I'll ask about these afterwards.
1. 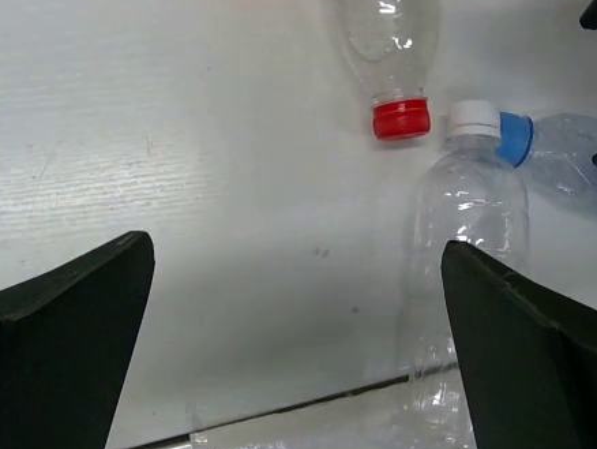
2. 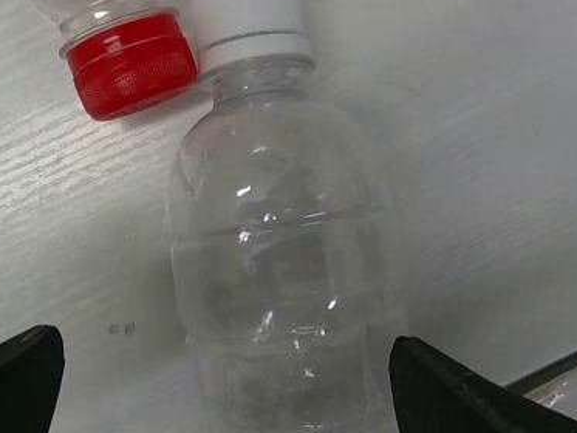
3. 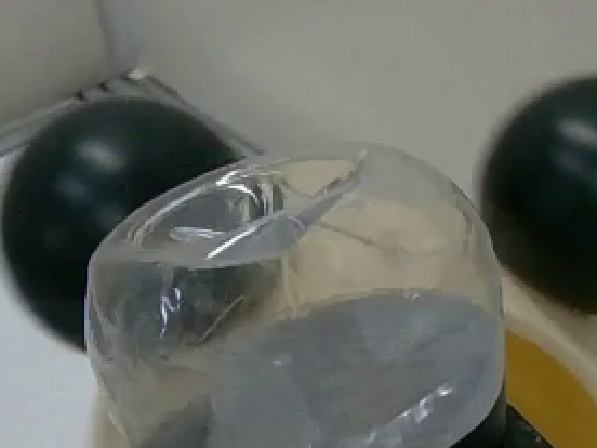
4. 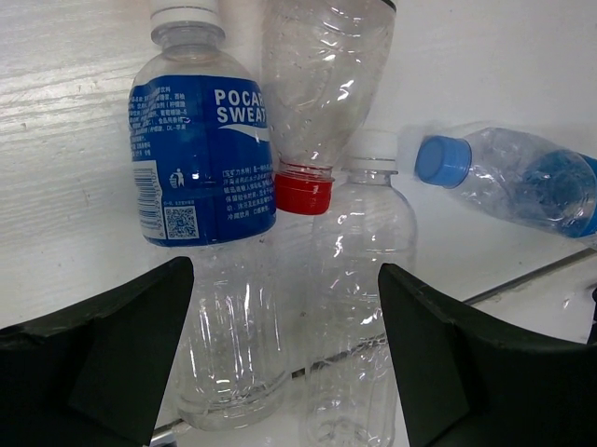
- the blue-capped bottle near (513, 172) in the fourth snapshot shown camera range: 281 millimetres
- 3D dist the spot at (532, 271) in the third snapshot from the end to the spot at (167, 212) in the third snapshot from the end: 129 millimetres
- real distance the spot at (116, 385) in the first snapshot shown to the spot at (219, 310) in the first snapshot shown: 177 millimetres
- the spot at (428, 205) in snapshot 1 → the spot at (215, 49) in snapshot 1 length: 160 millimetres
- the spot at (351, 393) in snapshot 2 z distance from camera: 211 millimetres
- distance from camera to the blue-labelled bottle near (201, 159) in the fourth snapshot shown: 147 millimetres
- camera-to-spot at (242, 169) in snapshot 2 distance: 180 millimetres
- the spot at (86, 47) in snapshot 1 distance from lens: 295 millimetres
